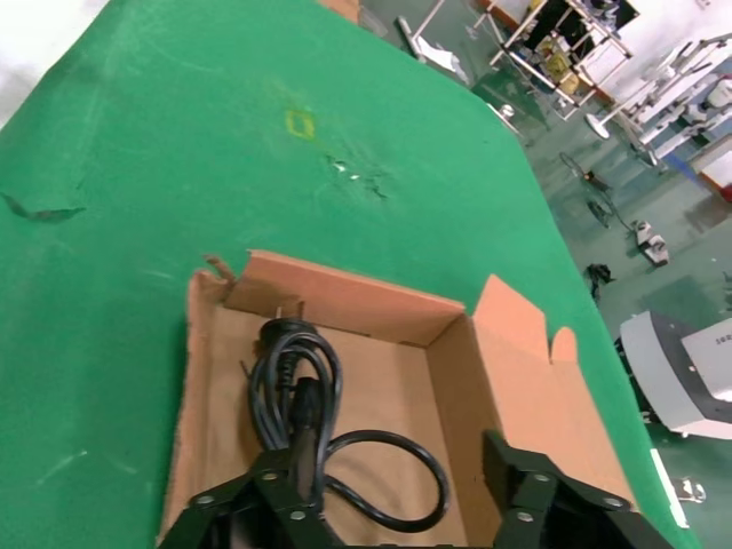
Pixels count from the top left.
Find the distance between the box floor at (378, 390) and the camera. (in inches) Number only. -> 12.9
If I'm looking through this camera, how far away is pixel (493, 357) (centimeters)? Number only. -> 35.0
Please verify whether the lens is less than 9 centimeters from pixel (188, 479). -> No
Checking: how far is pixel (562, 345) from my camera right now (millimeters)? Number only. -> 487
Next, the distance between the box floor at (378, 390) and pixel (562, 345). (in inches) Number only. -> 10.2
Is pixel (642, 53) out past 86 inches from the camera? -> Yes
